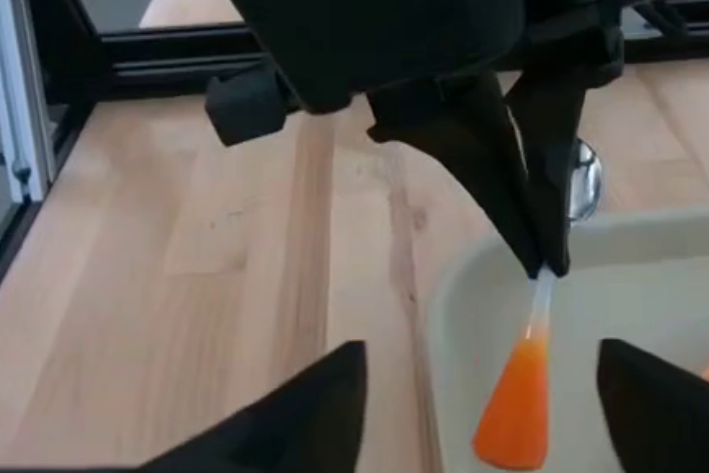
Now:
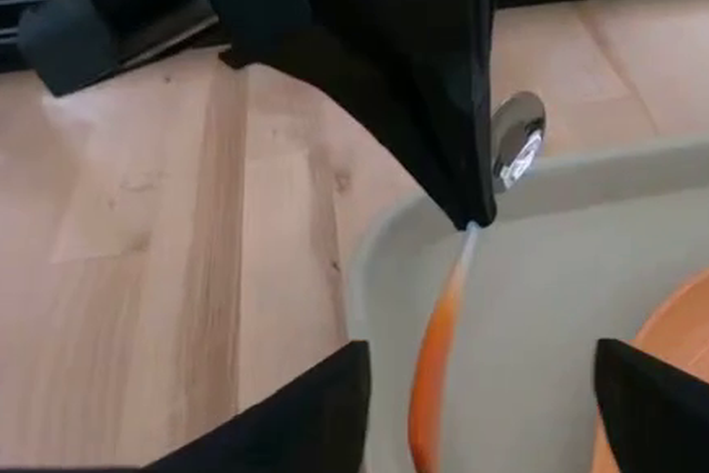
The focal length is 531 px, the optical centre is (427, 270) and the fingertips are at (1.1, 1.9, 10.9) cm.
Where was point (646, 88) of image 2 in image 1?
[703, 152]
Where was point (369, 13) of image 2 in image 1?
[489, 110]
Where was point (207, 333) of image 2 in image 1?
[298, 350]
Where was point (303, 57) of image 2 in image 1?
[431, 138]
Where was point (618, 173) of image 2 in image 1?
[676, 232]
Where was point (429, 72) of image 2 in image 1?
[534, 155]
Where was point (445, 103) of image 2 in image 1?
[541, 178]
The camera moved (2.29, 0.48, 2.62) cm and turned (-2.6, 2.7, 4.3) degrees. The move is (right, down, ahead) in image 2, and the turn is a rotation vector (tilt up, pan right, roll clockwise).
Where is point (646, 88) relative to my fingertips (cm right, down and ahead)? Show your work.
Same point in image 1: (703, 152)
Lens distortion: small
Corrected for the turn = (703, 152) rotated by (2.6, -2.7, -4.3) degrees = (665, 110)
Parallax in y = 110 - 88 = 22 px
Pixels from centre = 110 - 270 = -160 px
Depth = (focal length × move down - pixels from centre × move ahead) / parallax = (531 × 0.48 - (-160) × 2.62) / 22 = (254.88 - (-419.2)) / 22 = 674.08 / 22 = 30.6 cm
Right of the camera = (x - centre x) × depth / focal length = (646 - 427) × 30.6 / 531 = 12.6 cm
Down from the camera = (y - centre y) × depth / focal length = (88 - 270) × 30.6 / 531 = -10.5 cm
Offset = (right, down, depth) - fingertips = (12.6, -10.5, 30.6) - (1.1, 1.9, 10.9) = (11.5, -12.4, 19.7) cm
Would closing now pinch that exact spot? no
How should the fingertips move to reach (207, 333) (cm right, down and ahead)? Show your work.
Same point in image 1: (298, 350)
Lens distortion: small
Corrected for the turn = (298, 350) rotated by (2.6, -2.7, -4.3) degrees = (278, 337)
Parallax in x = 278 - 207 = 71 px
Pixels from centre = 278 - 427 = -149 px
Depth = (focal length × move right - pixels from centre × move ahead) / parallax = (531 × 2.29 - (-149) × 2.62) / 71 = (1215.99 - (-390.38)) / 71 = 1606.37 / 71 = 22.6 cm
Right of the camera = (x - centre x) × depth / focal length = (207 - 427) × 22.6 / 531 = -9.4 cm
Down from the camera = (y - centre y) × depth / focal length = (333 - 270) × 22.6 / 531 = 2.7 cm
Offset = (right, down, depth) - fingertips = (-9.4, 2.7, 22.6) - (1.1, 1.9, 10.9) = (-10.5, 0.8, 11.7) cm
Would closing now pinch that exact spot? no
